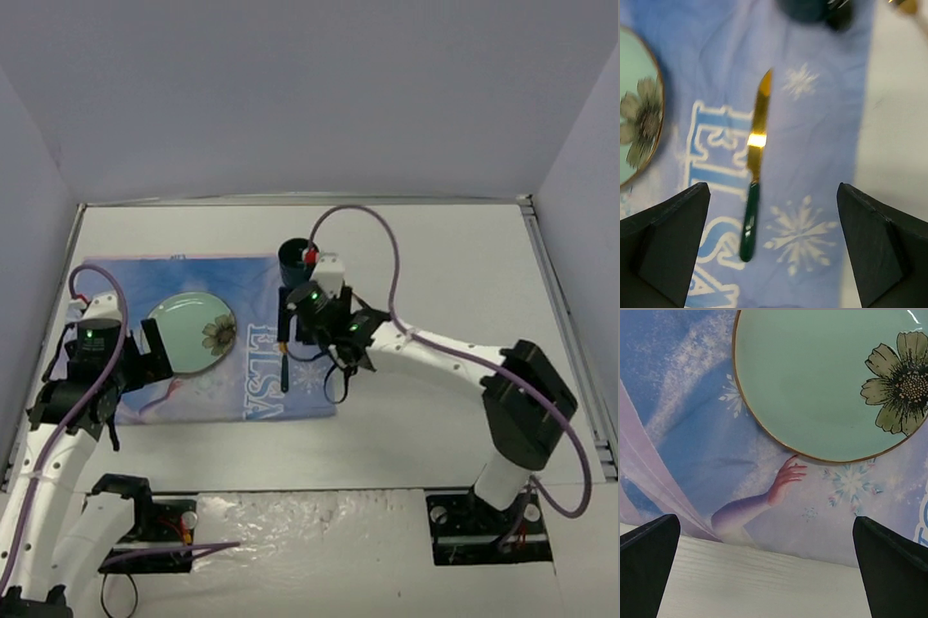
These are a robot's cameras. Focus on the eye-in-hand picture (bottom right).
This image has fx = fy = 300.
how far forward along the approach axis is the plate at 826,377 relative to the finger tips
Still 0.174 m.
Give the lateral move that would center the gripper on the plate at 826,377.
Approximately 0.051 m to the right.
